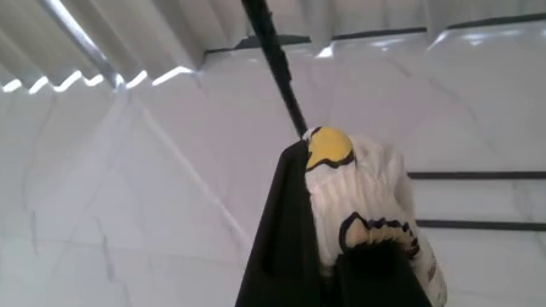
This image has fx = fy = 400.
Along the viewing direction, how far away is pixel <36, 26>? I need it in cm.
170 cm
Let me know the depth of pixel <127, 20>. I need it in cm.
157 cm
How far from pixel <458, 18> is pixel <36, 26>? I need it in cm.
168 cm
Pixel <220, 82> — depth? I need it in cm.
157 cm
